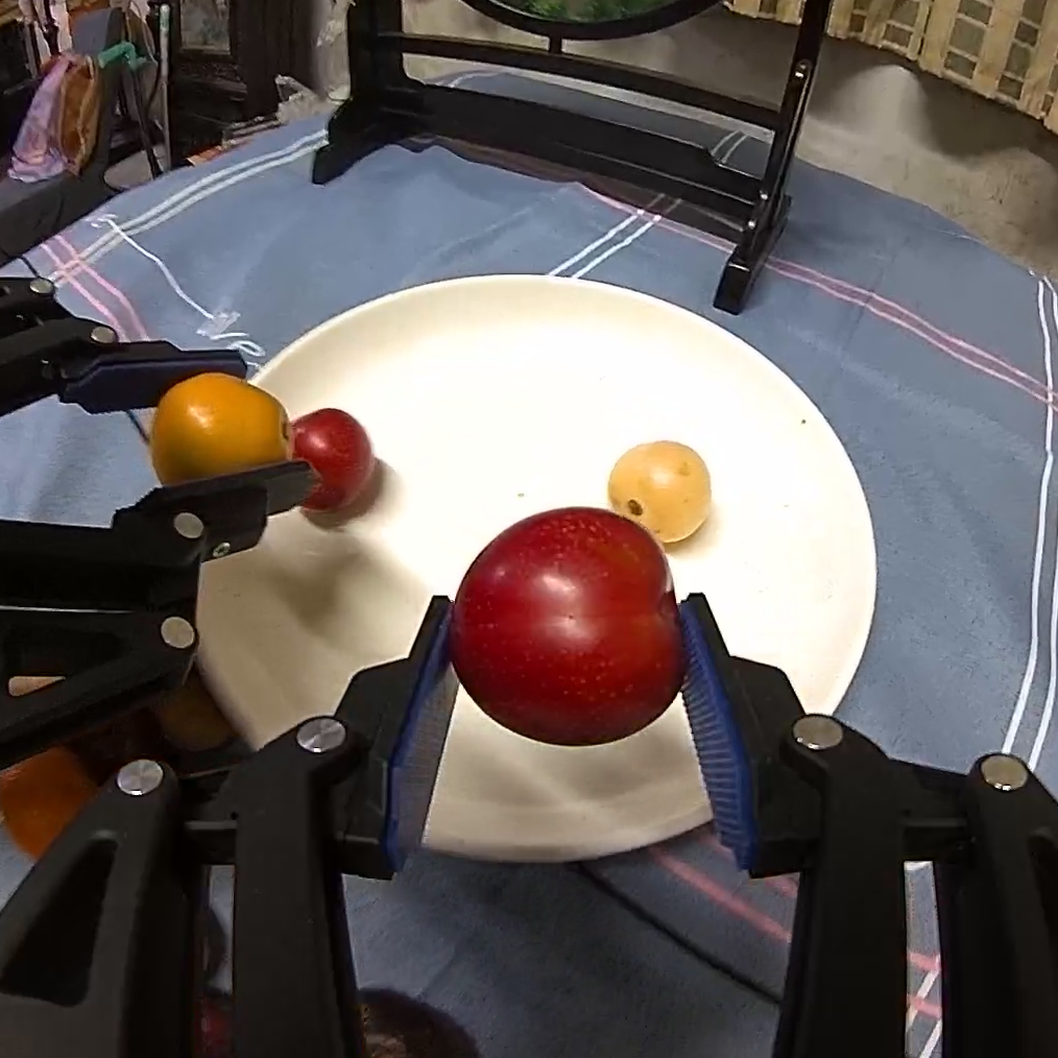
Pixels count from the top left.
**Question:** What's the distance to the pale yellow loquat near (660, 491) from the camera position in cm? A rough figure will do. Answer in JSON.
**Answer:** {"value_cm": 22}

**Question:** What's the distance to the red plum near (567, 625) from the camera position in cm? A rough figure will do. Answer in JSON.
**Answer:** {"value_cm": 9}

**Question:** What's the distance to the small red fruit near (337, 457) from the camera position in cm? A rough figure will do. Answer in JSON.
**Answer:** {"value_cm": 22}

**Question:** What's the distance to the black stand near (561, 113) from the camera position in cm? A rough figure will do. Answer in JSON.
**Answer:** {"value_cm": 42}

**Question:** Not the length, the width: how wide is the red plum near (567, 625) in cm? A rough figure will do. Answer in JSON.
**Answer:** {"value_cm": 4}

